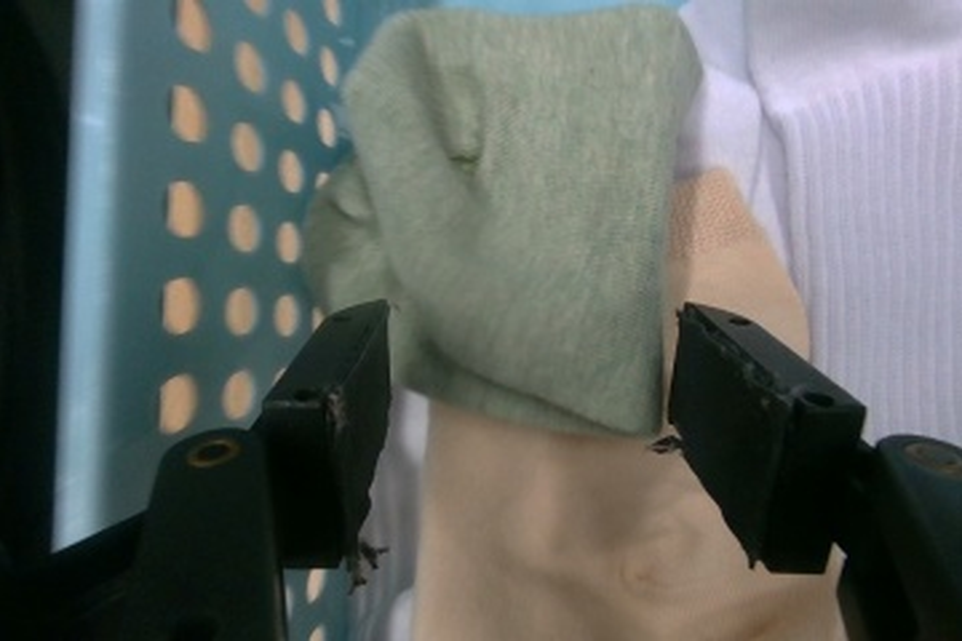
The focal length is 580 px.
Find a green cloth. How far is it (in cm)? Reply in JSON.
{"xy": [517, 212], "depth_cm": 11.3}
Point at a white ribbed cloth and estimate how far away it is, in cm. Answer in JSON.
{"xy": [896, 201], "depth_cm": 12.9}
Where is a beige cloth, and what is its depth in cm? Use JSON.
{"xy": [551, 522], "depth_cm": 12.4}
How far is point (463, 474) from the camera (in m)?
0.12
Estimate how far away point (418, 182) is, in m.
0.11
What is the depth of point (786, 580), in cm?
12.0
